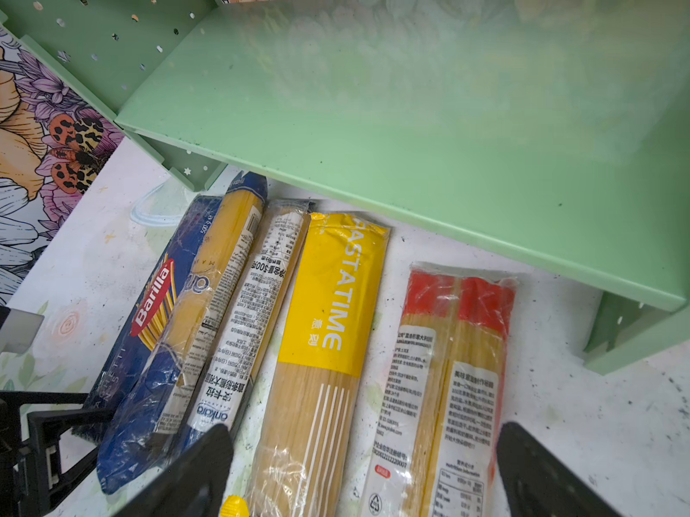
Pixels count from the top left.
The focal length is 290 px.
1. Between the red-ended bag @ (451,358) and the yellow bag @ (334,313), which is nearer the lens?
the red-ended bag
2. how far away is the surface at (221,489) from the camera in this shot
8.6 cm
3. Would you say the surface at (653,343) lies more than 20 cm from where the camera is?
nope
